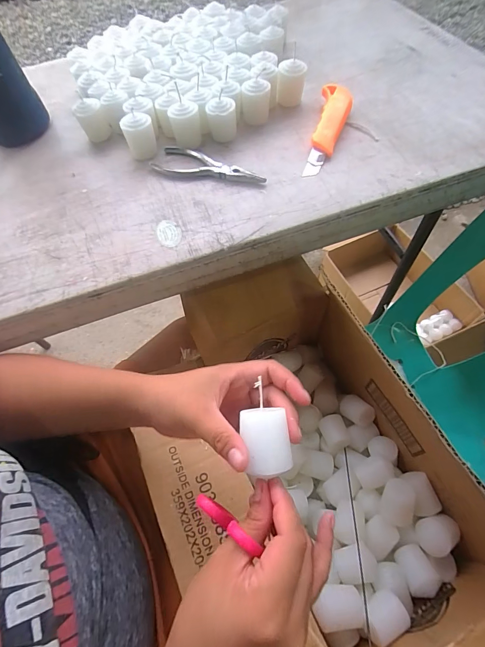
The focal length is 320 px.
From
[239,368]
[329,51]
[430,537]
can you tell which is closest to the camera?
[239,368]

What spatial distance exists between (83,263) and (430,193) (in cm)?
40.4

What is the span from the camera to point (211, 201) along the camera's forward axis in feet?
1.254

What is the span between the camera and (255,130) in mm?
447

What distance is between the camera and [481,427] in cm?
54.6

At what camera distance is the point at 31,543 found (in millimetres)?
224

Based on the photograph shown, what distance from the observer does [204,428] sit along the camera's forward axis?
23.7 cm

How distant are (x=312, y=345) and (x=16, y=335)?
43.4cm

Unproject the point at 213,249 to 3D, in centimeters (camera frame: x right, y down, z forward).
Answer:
(-3.1, -8.0, 35.1)

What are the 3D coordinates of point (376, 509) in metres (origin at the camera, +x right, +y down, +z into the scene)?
(0.170, 0.235, 0.411)

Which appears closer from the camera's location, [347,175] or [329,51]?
[347,175]

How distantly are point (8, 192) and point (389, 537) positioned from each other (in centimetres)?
64.0

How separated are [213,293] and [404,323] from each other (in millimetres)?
400

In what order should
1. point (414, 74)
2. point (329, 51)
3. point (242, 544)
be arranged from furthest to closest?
point (329, 51), point (414, 74), point (242, 544)

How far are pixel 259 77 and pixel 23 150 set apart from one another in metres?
0.343

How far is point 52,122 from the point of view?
0.502 metres

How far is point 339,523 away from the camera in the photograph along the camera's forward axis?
40.8 centimetres

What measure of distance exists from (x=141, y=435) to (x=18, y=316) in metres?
0.177

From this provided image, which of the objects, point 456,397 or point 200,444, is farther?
point 456,397

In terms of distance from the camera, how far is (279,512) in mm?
205

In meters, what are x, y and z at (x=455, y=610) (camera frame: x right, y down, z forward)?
(0.209, 0.282, 0.319)

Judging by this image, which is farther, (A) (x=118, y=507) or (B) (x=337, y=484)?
(B) (x=337, y=484)

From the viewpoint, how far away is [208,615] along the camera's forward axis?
185 millimetres
